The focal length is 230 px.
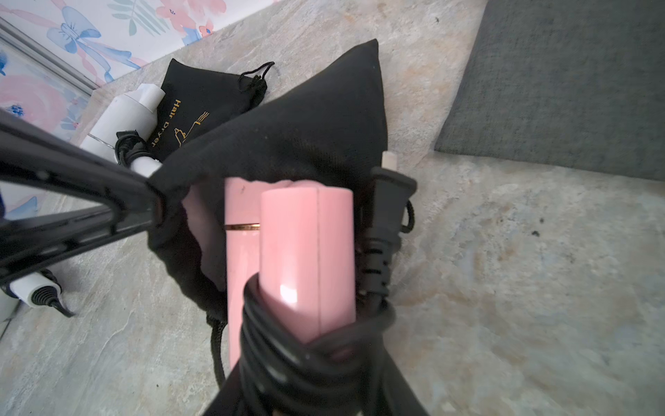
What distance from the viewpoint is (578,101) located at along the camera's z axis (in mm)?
188

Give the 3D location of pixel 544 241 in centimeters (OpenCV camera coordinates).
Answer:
(18.1, 2.4, 18.6)

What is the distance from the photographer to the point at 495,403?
166 mm

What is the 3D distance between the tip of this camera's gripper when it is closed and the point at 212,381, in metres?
0.225

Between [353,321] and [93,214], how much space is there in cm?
10.2

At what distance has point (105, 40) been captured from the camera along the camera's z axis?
0.539 m

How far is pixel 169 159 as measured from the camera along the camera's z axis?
100mm

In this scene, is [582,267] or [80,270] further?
[80,270]

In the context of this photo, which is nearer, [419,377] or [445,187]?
[419,377]

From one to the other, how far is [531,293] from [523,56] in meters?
0.195

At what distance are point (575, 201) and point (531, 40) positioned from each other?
14.2 cm

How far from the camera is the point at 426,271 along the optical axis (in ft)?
0.687

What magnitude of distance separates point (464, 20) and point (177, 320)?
1.614 ft

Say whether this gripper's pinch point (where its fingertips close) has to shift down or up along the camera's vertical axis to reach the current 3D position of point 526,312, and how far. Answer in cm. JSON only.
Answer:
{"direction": "down", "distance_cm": 2.3}

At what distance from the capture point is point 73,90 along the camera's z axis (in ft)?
2.065

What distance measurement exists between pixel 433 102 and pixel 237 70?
0.346 metres

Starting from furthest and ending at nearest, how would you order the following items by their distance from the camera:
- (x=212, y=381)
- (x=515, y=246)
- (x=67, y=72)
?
(x=67, y=72) → (x=212, y=381) → (x=515, y=246)

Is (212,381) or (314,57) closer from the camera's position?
(212,381)

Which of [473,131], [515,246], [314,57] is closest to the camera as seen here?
[515,246]

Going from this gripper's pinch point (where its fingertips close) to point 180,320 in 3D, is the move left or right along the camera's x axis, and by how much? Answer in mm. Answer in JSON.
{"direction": "left", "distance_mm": 170}

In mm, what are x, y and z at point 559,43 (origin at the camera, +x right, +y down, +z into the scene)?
(211, -133, 203)

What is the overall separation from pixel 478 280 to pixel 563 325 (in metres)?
0.054

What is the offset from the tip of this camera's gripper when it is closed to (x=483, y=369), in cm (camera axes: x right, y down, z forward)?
(12.4, 6.2, 7.9)

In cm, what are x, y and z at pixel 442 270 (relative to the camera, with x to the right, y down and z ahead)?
(11.0, 5.2, 20.5)

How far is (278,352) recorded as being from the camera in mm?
60

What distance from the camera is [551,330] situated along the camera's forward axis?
0.168 metres

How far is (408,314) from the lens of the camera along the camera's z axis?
20.3 centimetres
